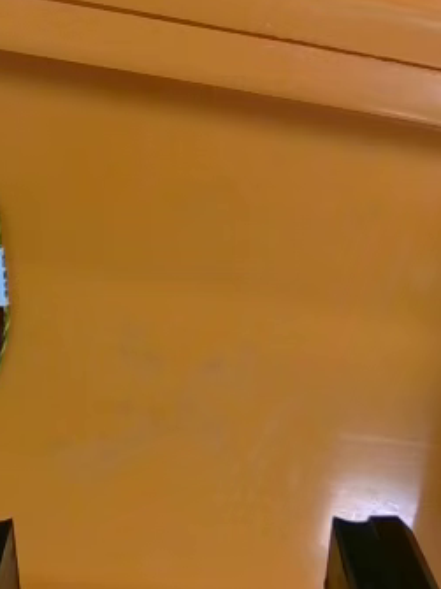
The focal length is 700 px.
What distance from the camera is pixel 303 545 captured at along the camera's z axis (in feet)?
1.081

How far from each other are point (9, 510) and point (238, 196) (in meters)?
0.167

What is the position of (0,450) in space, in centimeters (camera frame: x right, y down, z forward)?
(-9.2, 6.5, 29.5)

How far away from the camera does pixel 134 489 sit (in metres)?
0.309

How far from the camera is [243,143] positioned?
259 mm

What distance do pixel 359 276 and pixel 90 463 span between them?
13.7cm

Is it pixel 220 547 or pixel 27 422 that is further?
pixel 220 547

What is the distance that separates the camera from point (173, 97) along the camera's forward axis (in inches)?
9.83

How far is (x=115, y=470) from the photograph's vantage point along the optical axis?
304 millimetres

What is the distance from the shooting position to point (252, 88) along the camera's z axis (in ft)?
0.623

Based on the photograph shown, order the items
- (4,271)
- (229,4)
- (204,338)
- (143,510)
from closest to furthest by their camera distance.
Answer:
1. (229,4)
2. (4,271)
3. (204,338)
4. (143,510)

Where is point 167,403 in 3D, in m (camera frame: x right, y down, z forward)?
(-0.022, 0.044, 0.296)

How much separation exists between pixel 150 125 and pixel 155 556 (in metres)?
0.191

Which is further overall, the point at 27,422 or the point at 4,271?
the point at 27,422

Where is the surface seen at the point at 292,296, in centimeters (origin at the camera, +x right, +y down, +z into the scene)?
(2.9, 0.0, 28.5)

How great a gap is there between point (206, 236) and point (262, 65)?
94 mm

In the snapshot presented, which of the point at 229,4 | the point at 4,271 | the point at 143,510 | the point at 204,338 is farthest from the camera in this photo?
the point at 143,510

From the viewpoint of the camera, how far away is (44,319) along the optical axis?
27.6cm

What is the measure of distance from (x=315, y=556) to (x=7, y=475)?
0.466 ft

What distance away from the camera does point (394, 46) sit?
0.621 feet

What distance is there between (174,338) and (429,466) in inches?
5.09

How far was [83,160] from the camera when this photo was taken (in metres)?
0.255
